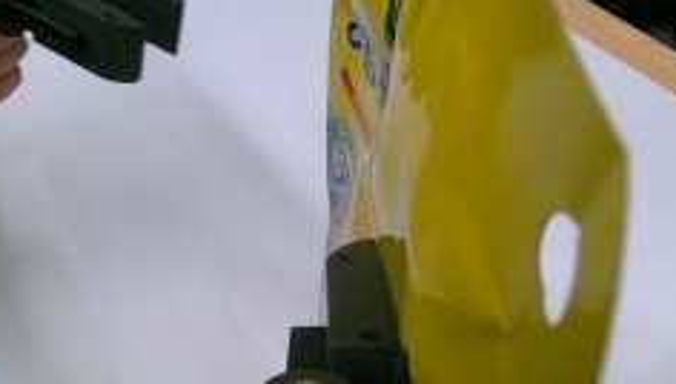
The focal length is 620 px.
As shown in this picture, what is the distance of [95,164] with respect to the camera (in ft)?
1.403

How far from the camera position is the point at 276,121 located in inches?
17.97

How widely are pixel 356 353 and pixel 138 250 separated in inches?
12.77

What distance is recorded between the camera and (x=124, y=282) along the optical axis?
1.186ft

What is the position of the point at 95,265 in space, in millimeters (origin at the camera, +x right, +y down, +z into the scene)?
(-145, 44, 370)

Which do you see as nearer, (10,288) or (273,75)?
(10,288)

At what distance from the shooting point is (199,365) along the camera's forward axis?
0.325 meters

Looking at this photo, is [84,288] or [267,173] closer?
[84,288]

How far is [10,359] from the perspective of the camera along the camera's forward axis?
0.328 m

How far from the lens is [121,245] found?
380 mm

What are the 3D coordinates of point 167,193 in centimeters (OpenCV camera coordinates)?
(-11.1, 0.2, 40.9)

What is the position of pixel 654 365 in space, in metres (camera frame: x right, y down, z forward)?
(0.168, 0.092, 0.321)

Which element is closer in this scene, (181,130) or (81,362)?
(81,362)

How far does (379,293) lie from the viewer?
0.301 feet

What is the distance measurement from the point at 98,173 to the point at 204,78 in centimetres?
11.7

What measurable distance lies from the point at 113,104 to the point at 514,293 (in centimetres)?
45.7

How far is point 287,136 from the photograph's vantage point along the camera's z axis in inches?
17.55

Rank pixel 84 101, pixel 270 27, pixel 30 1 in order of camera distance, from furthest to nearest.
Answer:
pixel 270 27, pixel 84 101, pixel 30 1

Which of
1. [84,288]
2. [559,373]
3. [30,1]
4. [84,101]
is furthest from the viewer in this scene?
[84,101]

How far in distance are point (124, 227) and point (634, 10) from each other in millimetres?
1617

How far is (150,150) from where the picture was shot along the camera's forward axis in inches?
17.21

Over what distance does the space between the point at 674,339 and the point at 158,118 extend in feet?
1.193

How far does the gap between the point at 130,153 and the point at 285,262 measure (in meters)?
0.146
